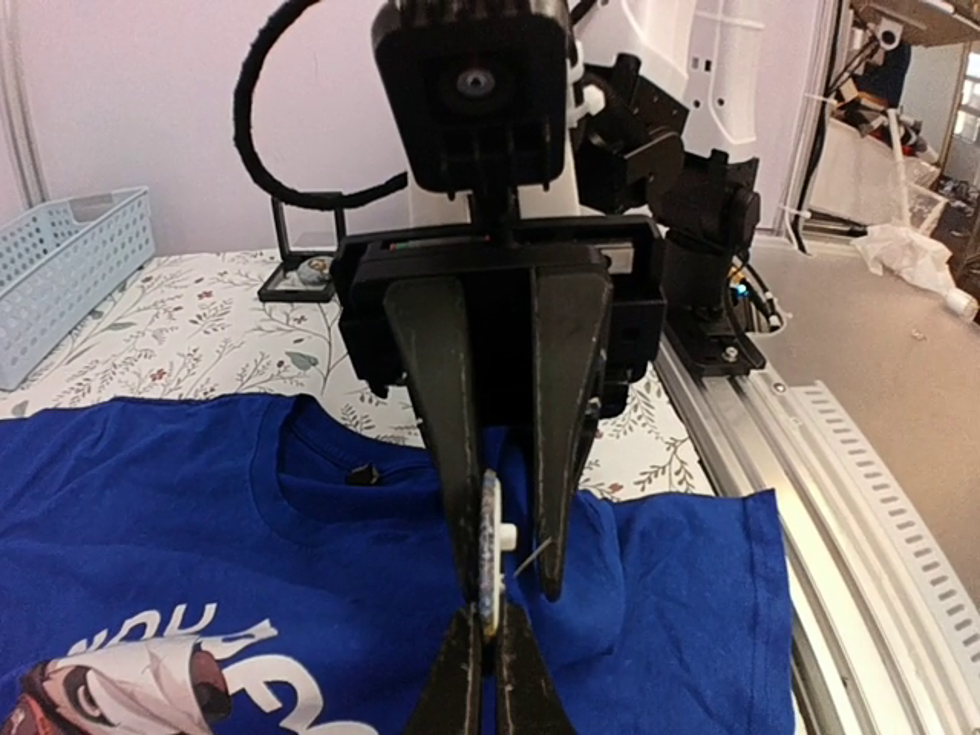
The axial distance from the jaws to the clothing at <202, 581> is 0.081 m.
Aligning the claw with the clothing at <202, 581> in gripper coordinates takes 0.136 m left and 0.099 m down.
